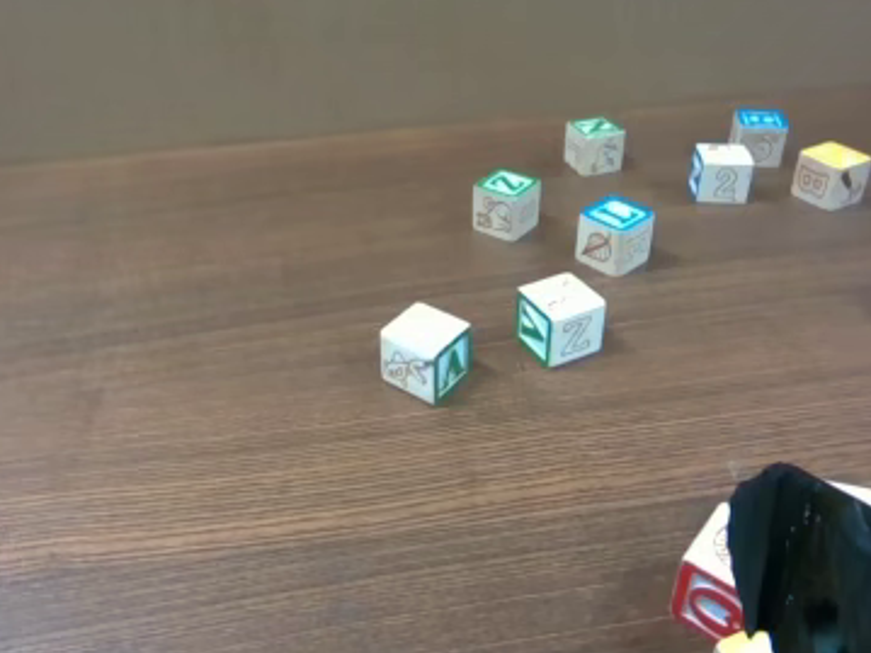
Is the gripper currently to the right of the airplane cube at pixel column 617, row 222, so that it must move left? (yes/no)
No.

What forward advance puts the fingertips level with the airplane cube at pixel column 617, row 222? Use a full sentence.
The approach-axis offset between the TCP and the airplane cube at pixel column 617, row 222 is 12.3in.

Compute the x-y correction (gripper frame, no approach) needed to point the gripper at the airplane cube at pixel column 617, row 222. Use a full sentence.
To center the airplane cube at pixel column 617, row 222 on the tool axis, the gripper moves 5.2in right and 4.4in down.

